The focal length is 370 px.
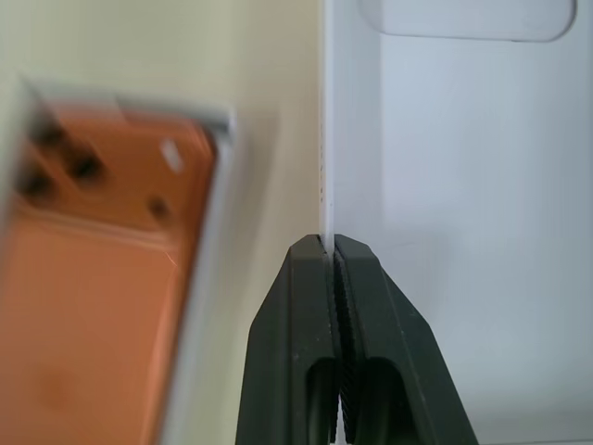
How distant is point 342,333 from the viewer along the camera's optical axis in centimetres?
6.7

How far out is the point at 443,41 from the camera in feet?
0.418

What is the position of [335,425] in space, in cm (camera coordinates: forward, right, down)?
(6.2, 0.8, 3.5)

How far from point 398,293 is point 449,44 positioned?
102mm

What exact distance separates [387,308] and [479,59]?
107 millimetres

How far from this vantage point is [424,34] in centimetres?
12.7

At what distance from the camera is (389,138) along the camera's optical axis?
12.2 cm

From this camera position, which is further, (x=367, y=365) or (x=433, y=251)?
(x=433, y=251)

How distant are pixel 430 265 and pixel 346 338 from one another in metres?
0.062

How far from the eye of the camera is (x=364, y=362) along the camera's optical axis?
0.058m

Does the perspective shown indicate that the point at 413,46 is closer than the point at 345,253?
No

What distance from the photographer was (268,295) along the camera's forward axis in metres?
0.070

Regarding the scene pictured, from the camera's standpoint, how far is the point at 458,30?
12.8 cm

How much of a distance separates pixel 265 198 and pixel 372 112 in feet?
0.161

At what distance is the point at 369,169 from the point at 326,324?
70 mm

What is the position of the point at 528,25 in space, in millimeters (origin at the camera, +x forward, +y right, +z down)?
(129, 84, -70)

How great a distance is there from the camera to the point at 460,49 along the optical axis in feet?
0.418

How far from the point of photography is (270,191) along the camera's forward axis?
137 millimetres

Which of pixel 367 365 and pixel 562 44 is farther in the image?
pixel 562 44

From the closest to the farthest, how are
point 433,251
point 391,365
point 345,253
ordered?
point 391,365, point 345,253, point 433,251

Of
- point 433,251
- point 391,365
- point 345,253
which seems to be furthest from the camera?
point 433,251

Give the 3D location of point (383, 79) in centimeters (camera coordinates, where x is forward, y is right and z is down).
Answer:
(12.6, 3.2, -4.9)

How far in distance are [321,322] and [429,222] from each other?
0.069 metres
